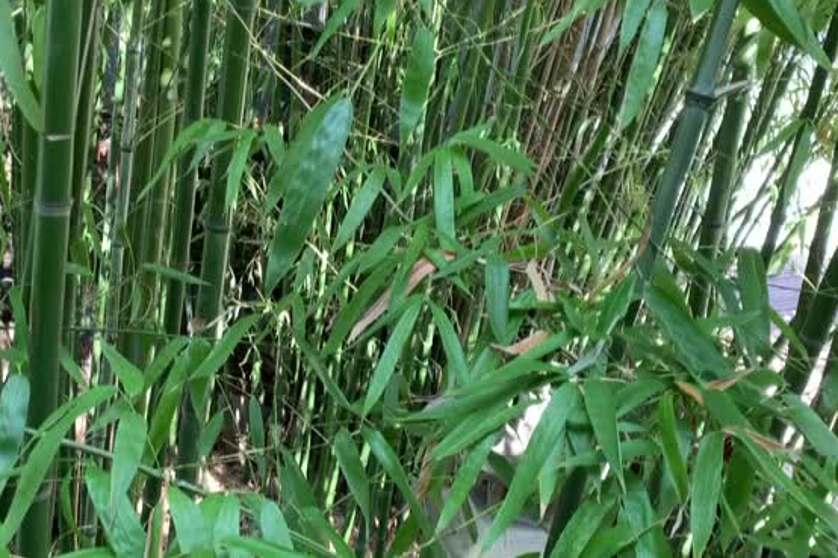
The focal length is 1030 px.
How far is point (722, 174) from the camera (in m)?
0.98
